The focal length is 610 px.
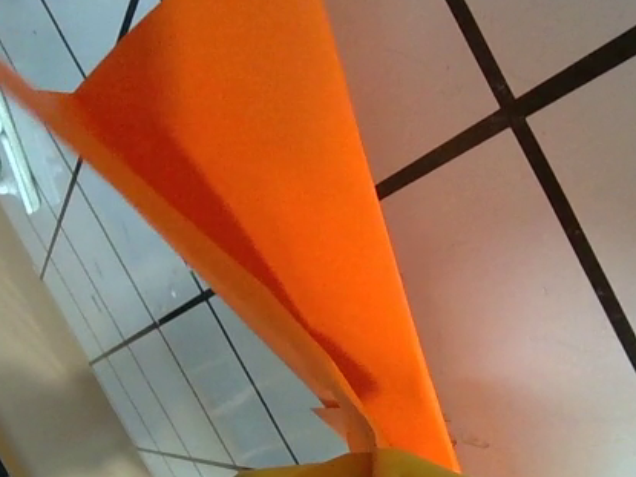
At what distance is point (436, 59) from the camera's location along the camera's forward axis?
12.3cm

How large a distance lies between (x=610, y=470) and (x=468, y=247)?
6.0cm

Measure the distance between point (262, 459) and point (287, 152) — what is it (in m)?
0.217

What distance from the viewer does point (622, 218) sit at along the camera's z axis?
4.09 inches

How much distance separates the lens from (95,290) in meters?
0.457

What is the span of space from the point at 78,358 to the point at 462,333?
0.619 metres

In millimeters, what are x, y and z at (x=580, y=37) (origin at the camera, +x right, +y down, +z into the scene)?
(43, -33, 98)

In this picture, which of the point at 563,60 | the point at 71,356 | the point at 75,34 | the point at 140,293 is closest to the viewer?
the point at 563,60

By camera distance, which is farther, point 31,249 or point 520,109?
point 31,249

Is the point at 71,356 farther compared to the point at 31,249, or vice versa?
the point at 71,356

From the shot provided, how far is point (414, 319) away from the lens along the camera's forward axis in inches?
6.50

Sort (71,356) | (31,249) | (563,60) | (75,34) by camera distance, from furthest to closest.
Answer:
1. (71,356)
2. (31,249)
3. (75,34)
4. (563,60)

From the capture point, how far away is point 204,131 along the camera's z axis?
0.524 feet

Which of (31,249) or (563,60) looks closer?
(563,60)

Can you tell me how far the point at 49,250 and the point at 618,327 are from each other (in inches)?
20.10

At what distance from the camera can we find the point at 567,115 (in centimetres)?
10.5

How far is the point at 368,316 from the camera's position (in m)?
0.163

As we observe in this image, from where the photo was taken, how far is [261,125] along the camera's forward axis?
15.5 centimetres

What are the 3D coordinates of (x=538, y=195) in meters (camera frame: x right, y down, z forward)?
(0.043, -0.008, 0.116)

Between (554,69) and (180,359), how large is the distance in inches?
11.93

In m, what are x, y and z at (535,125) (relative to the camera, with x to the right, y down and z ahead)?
(0.040, -0.021, 0.111)

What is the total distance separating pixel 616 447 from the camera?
0.412 feet

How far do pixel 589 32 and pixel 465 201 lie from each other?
0.045m
